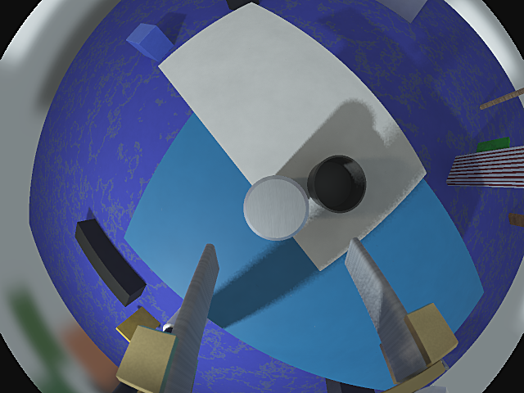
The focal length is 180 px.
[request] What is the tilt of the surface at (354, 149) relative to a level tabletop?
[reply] About 0°.
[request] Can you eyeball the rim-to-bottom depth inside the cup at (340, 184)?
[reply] About 5.4 cm.
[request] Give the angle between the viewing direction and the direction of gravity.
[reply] About 8°.
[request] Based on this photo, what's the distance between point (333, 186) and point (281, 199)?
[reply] About 14.6 cm.
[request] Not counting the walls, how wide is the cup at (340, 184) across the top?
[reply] About 7.3 cm.
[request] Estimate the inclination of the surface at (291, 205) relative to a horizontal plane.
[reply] About 0°.
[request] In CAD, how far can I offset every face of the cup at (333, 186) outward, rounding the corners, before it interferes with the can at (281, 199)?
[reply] About 1.6 cm.
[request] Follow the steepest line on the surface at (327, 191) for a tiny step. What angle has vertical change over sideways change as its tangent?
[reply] About 0°.
